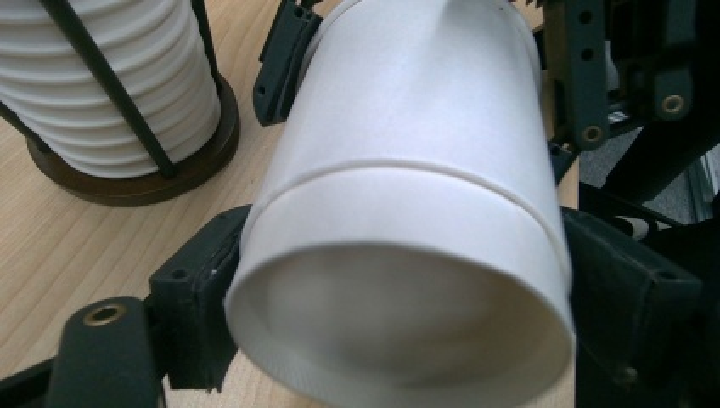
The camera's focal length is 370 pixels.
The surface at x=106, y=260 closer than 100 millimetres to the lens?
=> Nope
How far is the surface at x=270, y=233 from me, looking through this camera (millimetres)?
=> 63 millimetres
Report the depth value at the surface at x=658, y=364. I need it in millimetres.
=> 66 millimetres
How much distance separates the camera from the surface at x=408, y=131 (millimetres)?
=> 65 millimetres
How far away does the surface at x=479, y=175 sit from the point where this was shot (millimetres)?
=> 61 millimetres
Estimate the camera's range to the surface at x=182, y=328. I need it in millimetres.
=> 69 millimetres
